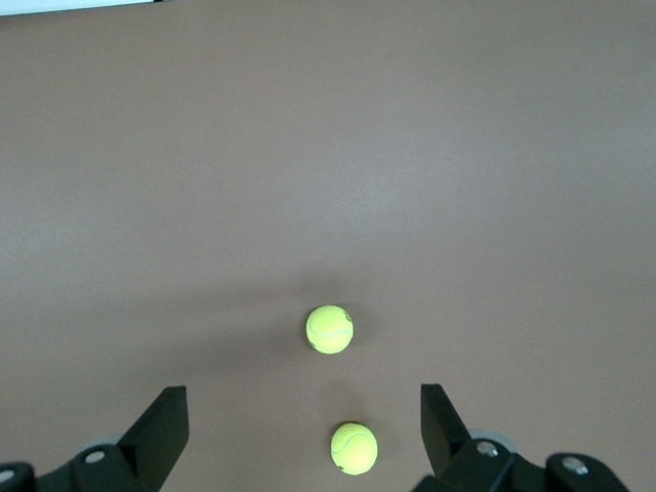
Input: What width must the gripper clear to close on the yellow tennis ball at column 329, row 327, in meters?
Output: 0.064
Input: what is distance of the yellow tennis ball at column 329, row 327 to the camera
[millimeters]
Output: 541
